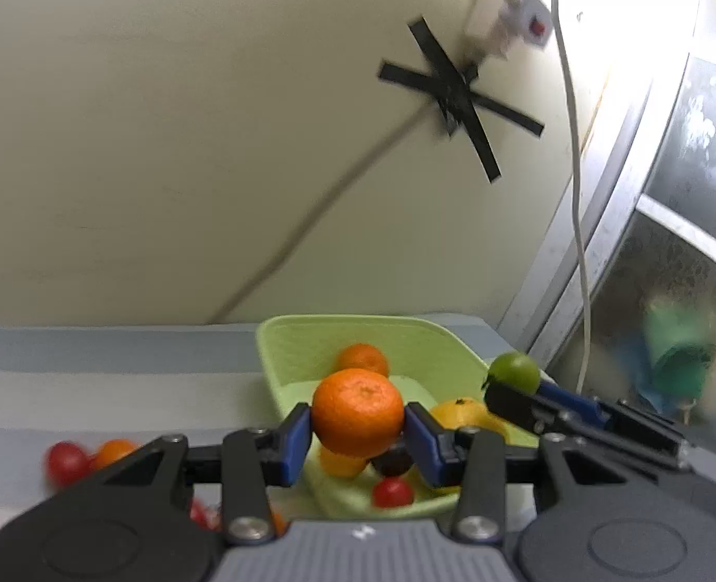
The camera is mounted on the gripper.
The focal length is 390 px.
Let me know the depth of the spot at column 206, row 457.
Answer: About 83 millimetres
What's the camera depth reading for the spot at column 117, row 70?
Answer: About 208 millimetres
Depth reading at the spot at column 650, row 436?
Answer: About 142 millimetres
